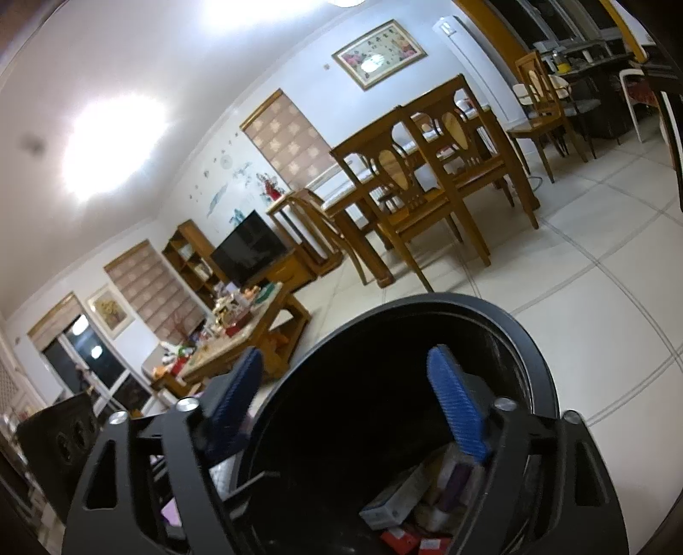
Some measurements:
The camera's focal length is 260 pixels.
- Who is nearer to the camera, the spot at (x=218, y=153) or the spot at (x=311, y=67)?
A: the spot at (x=218, y=153)
B: the spot at (x=311, y=67)
- B: the spot at (x=311, y=67)
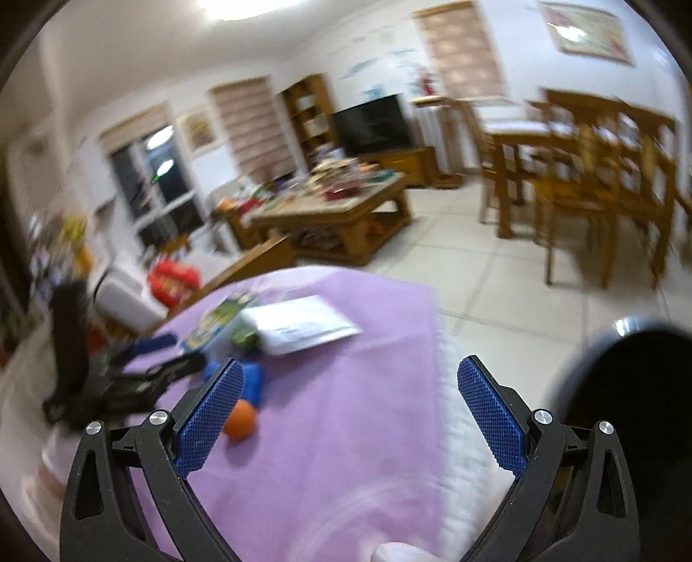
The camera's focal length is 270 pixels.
- Who is nearer to the camera, the spot at (x=395, y=356) or the spot at (x=319, y=209)?
A: the spot at (x=319, y=209)
B: the spot at (x=395, y=356)
- B: the spot at (x=395, y=356)
